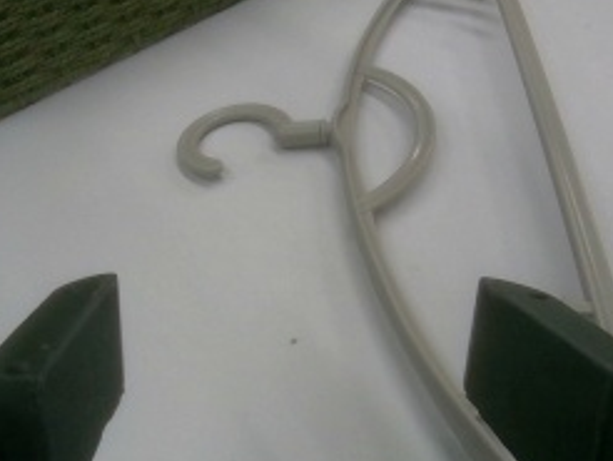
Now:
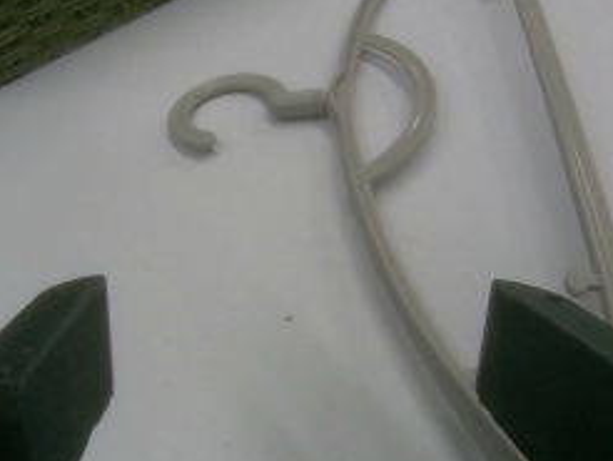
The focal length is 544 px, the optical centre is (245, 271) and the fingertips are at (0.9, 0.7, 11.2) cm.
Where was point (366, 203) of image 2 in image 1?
[368, 230]
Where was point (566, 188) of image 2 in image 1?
[559, 217]
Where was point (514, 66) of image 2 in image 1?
[509, 100]
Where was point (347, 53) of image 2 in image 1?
[350, 85]
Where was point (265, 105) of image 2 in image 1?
[271, 135]
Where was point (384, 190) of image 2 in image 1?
[386, 219]
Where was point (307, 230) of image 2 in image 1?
[311, 255]
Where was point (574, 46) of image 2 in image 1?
[566, 81]
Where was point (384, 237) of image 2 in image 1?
[385, 262]
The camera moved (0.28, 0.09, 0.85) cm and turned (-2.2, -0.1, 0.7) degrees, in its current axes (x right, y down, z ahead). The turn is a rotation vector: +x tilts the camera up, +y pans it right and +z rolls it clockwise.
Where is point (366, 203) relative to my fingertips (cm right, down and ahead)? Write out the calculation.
Same point in image 1: (368, 230)
Lens distortion: small
Corrected for the turn = (368, 230) rotated by (2.2, 0.1, -0.7) degrees = (369, 207)
Disparity in y = 207 − 203 = 4 px, too small to triangulate
Depth by eye ≈ 23.3 cm
Right of the camera = (x − centre x) × depth / focal length = (366 − 245) × 23.3 / 544 = 5.2 cm
Down from the camera = (y − centre y) × depth / focal length = (203 − 271) × 23.3 / 544 = -2.9 cm
From the fingertips = (right, down, depth) − fingertips = (5.2, -2.9, 23.3) − (0.9, 0.7, 11.2) = (4.3, -3.6, 12.1) cm
If I closed now, would that point be between the fingertips? no
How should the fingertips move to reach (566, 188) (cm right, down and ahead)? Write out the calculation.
Same point in image 1: (559, 217)
Lens distortion: small
Corrected for the turn = (559, 217) rotated by (2.2, 0.1, -0.7) degrees = (561, 192)
Disparity in x = 561 − 566 = -5 px, too small to triangulate
Depth by eye ≈ 23.0 cm
Right of the camera ≈ 13.7 cm
Down from the camera ≈ -3.6 cm
From the fingertips = (right, down, depth) − fingertips = (13.7, -3.6, 23.0) − (0.9, 0.7, 11.2) = (12.8, -4.3, 11.8) cm
If I closed now, would that point be between the fingertips? no
